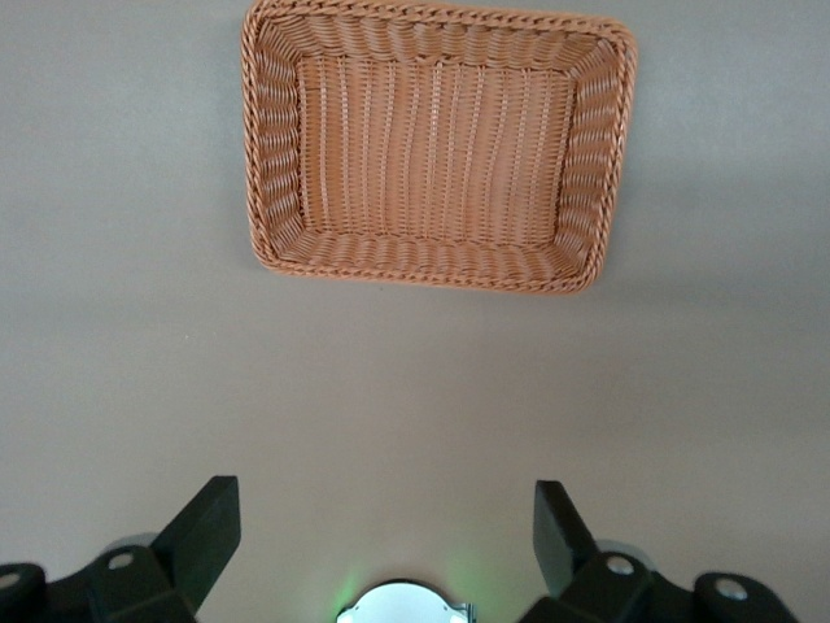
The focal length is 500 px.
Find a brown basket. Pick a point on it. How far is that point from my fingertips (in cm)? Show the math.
Where the fingertips would meet: pixel (387, 507), depth ≈ 16.4 cm
Brown basket: pixel (433, 143), depth ≈ 51.0 cm
Ahead = object depth − fingertip depth = 51.0 − 16.4 = 34.6 cm
Right of the fingertips ≈ 2.5 cm
Down from the fingertips ≈ -23.9 cm
Straight-line distance = √(ahead² + right² + down²) = √(34.6² + 2.5² + (-23.9)²) = 42.1 cm
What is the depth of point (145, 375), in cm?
60.4
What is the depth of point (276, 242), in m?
0.502
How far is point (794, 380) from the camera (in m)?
0.592
